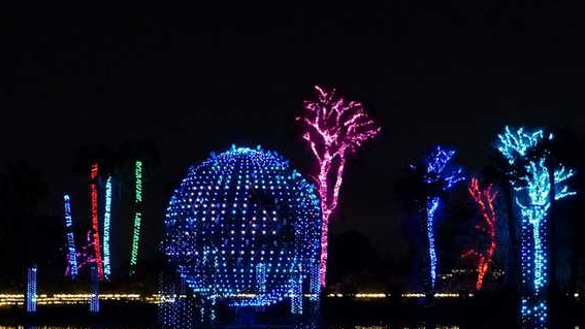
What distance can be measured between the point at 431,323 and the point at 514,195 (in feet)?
21.8

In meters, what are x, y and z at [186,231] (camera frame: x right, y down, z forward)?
(-2.87, 1.82, 38.13)

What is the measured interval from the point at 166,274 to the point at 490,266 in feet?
123

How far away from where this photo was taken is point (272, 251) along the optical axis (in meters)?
37.6

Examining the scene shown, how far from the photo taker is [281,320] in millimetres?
42582

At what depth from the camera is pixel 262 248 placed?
37.5 m

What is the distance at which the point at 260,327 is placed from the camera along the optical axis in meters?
40.6

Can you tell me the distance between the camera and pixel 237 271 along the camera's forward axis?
124 ft

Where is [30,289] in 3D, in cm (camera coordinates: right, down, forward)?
(-982, 470, 5327)

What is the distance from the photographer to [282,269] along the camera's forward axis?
3807 cm

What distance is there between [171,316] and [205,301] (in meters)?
1.04

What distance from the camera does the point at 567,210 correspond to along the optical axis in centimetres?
7097

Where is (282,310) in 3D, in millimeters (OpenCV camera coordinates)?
(-333, 4702, 44934)

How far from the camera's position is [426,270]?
7012cm

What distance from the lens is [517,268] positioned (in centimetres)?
6310
